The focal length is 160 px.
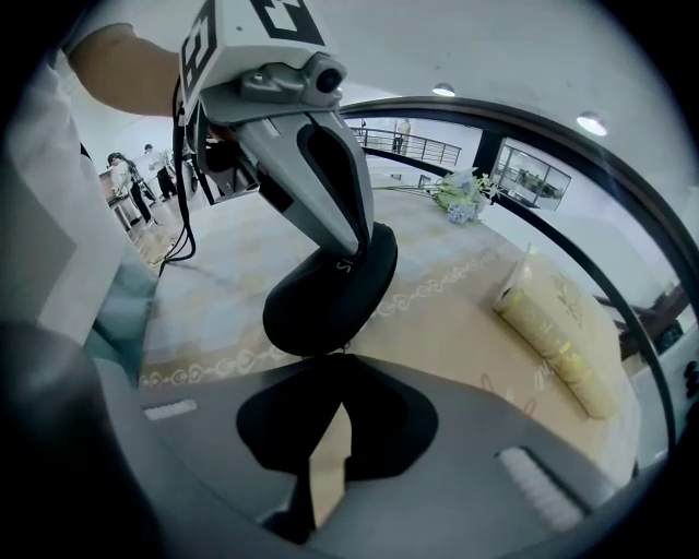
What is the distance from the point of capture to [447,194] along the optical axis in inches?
11.05

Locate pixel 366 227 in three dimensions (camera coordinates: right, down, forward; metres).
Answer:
(0.013, -0.032, 0.111)

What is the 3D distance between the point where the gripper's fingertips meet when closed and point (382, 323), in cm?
5.3

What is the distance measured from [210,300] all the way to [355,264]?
163 millimetres

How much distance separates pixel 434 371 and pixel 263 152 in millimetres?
183

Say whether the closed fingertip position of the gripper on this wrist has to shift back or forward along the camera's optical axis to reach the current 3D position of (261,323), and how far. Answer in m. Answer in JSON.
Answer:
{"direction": "forward", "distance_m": 0.030}

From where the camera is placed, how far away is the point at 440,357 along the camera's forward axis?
11.8cm

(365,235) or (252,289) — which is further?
(252,289)

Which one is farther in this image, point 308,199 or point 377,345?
point 377,345

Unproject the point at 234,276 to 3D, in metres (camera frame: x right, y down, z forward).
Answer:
(-0.134, 0.003, 0.175)

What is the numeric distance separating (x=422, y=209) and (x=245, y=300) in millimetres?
354

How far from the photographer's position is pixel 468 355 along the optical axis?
11.7 centimetres

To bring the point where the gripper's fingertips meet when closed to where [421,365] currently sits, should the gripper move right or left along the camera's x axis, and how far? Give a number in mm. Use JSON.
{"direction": "right", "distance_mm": 66}

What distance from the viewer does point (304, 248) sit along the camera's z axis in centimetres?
21.4

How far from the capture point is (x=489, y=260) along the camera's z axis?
209 millimetres

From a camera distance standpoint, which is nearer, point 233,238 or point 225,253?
point 225,253

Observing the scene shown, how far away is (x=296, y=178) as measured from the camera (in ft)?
0.256

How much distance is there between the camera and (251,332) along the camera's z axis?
129mm

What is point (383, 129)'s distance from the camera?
154.43 inches

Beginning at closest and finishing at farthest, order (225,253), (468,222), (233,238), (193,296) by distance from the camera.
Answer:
(193,296), (225,253), (233,238), (468,222)

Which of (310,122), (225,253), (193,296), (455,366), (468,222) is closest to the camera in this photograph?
(310,122)

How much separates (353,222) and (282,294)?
0.079 metres

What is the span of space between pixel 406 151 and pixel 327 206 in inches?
229.11

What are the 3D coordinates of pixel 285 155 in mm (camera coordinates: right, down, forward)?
(-32, -63, 73)

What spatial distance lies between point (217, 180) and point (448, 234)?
0.325 metres

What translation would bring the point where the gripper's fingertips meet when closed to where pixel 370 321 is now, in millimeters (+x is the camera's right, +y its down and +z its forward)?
(28, -11, 36)

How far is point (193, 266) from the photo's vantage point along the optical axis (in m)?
0.184
